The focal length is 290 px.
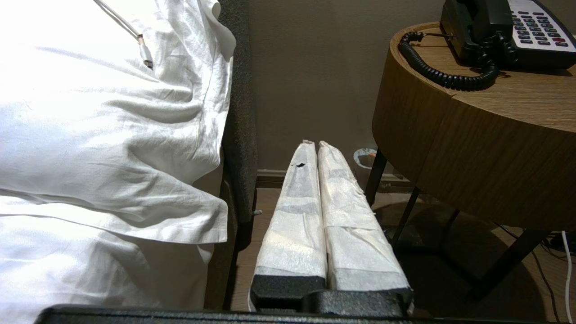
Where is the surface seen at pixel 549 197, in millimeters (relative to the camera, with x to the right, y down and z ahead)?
(314, 38, 359)

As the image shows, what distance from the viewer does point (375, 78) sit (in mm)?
785

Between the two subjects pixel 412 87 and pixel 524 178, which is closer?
pixel 524 178

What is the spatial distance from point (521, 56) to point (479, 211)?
0.231 meters

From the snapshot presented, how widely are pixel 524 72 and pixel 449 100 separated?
0.173m

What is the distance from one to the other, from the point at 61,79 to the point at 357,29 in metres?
0.615

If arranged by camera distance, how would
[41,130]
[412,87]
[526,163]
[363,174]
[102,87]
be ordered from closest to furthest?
1. [41,130]
2. [102,87]
3. [526,163]
4. [412,87]
5. [363,174]

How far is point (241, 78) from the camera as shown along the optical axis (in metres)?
0.619

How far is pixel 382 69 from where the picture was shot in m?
0.765

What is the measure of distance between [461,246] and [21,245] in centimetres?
100.4

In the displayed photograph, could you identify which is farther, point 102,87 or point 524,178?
point 524,178

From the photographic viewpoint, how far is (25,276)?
0.665 ft

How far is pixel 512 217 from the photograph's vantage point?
15.54 inches

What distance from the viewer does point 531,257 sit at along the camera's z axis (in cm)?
86.1

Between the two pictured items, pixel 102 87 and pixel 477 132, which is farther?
pixel 477 132

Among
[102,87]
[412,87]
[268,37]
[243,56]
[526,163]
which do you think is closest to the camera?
[102,87]

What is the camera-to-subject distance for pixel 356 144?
944mm

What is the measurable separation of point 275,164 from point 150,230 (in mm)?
743

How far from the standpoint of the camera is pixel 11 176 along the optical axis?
0.760 ft

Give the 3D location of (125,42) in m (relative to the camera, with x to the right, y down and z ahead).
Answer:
(-0.195, -0.145, 0.337)

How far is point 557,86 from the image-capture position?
396 millimetres

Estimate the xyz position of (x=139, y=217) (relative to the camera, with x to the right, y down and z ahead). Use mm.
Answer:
(-143, 47, 270)

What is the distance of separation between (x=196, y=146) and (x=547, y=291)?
3.236 feet
